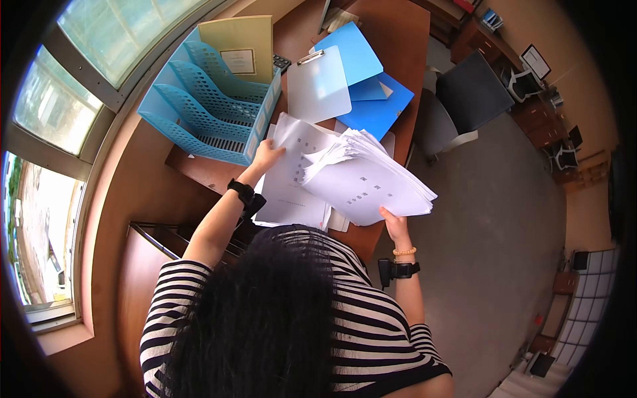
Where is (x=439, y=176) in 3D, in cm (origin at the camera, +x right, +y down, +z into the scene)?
(110.0, -18.3, 153.9)

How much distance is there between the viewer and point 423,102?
119.0 centimetres

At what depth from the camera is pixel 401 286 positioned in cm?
41.1

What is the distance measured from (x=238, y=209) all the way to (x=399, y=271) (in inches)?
15.36

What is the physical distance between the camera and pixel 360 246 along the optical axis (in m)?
0.620

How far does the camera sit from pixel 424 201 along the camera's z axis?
347 millimetres

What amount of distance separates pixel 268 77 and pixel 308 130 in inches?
9.33

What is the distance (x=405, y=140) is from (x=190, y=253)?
75.3 cm

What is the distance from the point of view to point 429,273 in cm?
141.9

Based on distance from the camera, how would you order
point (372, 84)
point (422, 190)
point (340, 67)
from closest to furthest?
point (422, 190) < point (340, 67) < point (372, 84)

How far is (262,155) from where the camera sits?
1.496ft

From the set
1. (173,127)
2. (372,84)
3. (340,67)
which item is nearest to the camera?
(173,127)

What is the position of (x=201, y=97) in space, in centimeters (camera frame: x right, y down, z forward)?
(-36.0, -32.0, 52.4)

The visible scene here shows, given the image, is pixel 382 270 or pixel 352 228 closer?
pixel 382 270

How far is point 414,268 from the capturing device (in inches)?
16.11

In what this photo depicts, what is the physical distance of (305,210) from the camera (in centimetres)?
59.7

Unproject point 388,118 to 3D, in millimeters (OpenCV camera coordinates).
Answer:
(255, -271, 630)

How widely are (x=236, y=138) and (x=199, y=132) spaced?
14.7 cm

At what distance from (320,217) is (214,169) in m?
0.388

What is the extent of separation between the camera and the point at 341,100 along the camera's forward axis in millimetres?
565

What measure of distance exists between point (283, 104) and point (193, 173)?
39.9cm

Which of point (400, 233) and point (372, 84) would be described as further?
point (372, 84)

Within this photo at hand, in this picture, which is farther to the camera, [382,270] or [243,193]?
[382,270]
